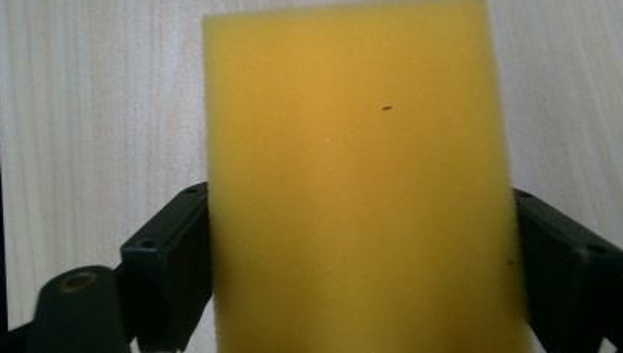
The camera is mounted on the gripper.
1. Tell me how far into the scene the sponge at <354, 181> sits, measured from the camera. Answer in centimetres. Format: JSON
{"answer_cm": 7.0}
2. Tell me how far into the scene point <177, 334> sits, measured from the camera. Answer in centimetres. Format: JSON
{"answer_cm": 6.7}
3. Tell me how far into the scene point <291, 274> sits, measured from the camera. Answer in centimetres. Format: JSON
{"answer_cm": 7.1}
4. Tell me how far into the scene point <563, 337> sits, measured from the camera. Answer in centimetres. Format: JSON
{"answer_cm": 6.2}
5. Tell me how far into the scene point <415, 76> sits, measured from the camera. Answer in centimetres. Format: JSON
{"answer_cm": 7.1}
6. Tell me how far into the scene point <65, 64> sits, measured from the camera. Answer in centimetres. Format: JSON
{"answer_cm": 12.0}
